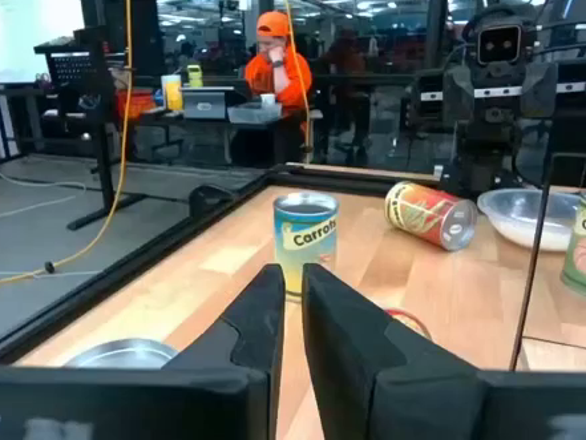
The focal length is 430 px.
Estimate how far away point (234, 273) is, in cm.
50.9
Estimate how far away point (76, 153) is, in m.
4.550
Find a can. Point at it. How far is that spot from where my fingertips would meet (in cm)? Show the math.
Where the fingertips would meet: pixel (289, 280), depth: about 11.0 cm
Can: pixel (424, 212), depth: about 55.8 cm
Ahead = object depth - fingertip depth = 55.8 - 11.0 = 44.8 cm
Right of the fingertips: about 21.7 cm
Down from the fingertips: about -1.0 cm
Total distance = sqrt(ahead^2 + right^2 + down^2) = sqrt(44.8^2 + 21.7^2 + (-1.0)^2) = 49.8 cm
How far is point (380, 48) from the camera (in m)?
3.320
